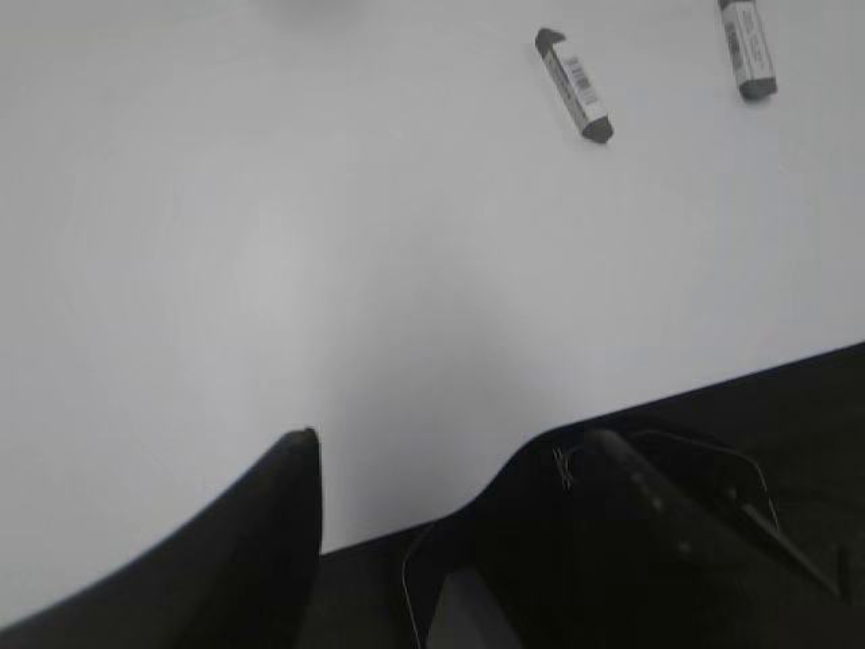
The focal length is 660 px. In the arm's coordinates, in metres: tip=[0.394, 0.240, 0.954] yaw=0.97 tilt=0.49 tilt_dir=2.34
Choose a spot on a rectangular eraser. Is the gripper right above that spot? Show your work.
Rectangular eraser: pixel (581, 98)
Where the gripper would land: (396, 423)
Error right in the picture ≈ 0.090 m
Error up in the picture ≈ 0.159 m
Picture right, in the arm's axes = (cos(yaw), sin(yaw)) = (cos(0.97), sin(0.97)) = (0.565, 0.825)
Picture up, in the arm's axes = (-sin(yaw), cos(yaw)) = (-0.825, 0.565)
Move = error right × picture right + error up × picture up = 0.090 × (0.565, 0.825) + 0.159 × (-0.825, 0.565) = (-0.080, 0.164) m
New position = tip + move = (0.394, 0.240) + (-0.080, 0.164) = (0.314, 0.404) m
Distance to move = √((-0.080)² + 0.164²) = 0.182 m
Lined up (within 0.02 m)? 0.182 ≥ 0.02, so no
